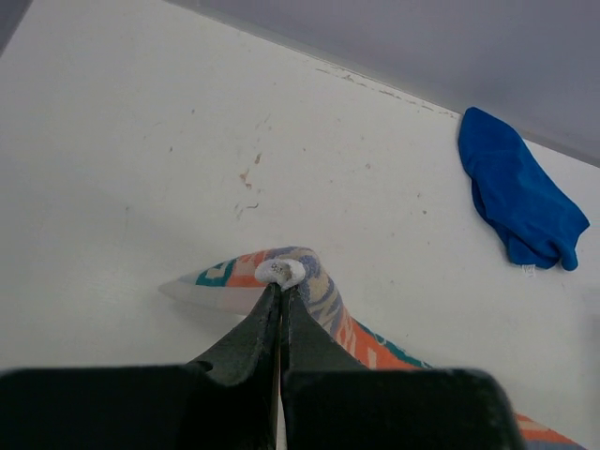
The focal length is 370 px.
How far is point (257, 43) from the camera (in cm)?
53.6
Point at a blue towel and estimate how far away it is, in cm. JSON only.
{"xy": [536, 220], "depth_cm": 55.7}
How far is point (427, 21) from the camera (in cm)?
52.4
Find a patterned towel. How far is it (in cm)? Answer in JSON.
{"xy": [382, 355], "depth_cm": 44.4}
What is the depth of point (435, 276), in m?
0.511
